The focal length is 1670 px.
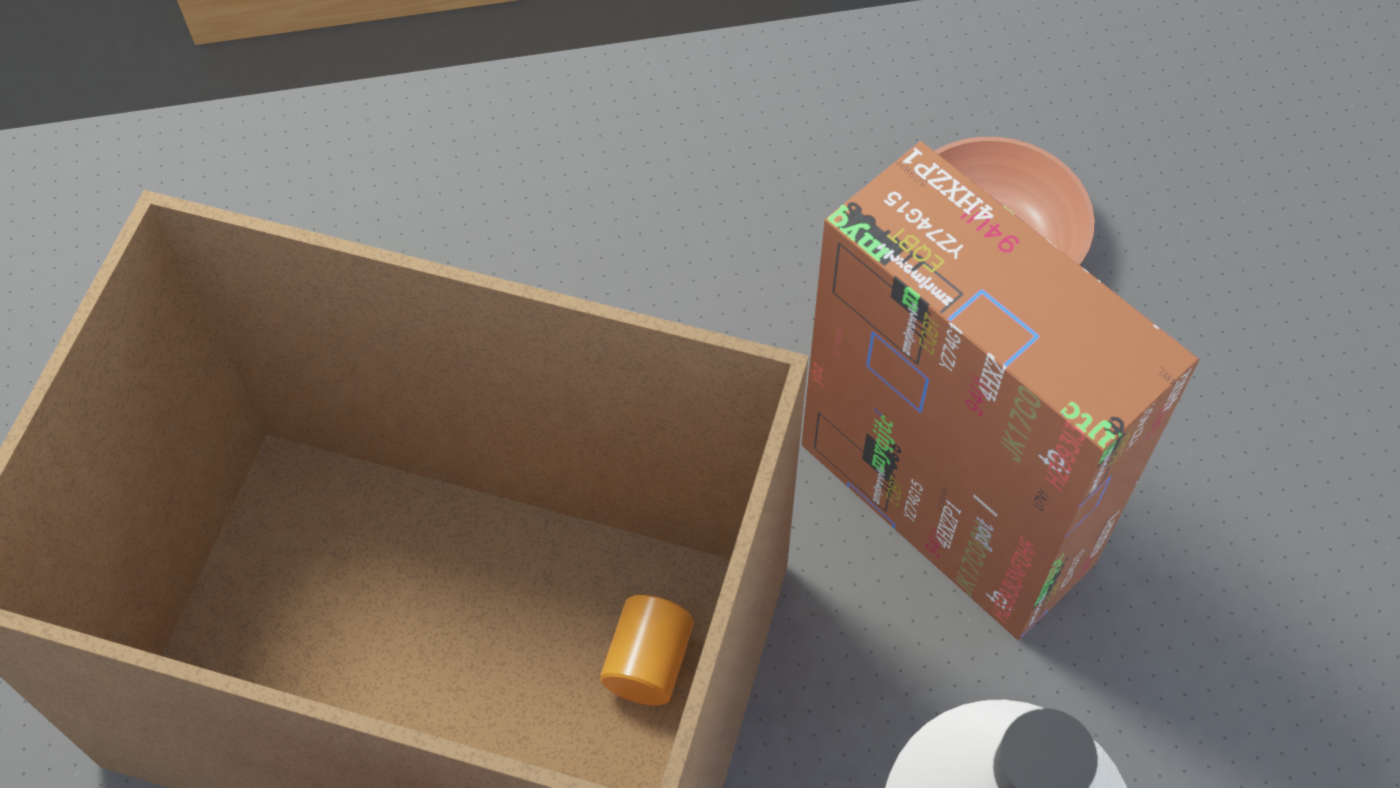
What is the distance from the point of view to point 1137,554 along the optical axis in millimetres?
884

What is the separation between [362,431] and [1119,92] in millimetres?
507

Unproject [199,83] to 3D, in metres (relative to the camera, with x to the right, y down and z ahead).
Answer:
(-0.624, -0.387, 2.086)

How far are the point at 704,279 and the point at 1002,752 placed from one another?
1.624 feet

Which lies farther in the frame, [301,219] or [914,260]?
[301,219]

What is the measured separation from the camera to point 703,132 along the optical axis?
1020 mm

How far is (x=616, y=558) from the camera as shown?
2.891ft

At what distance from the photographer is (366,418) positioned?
33.87 inches

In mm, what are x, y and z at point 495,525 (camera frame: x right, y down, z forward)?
(-109, 70, 891)

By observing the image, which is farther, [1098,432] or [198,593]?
[198,593]

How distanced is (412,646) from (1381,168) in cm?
63.3

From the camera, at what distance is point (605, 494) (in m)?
0.855

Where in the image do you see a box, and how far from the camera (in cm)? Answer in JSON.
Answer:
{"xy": [981, 386], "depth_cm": 71.6}

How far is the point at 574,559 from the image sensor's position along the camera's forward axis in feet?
2.890

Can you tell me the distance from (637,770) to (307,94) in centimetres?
47.6

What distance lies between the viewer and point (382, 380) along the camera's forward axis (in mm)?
815

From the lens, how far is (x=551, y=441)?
81.9 centimetres

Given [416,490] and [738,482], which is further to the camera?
[416,490]
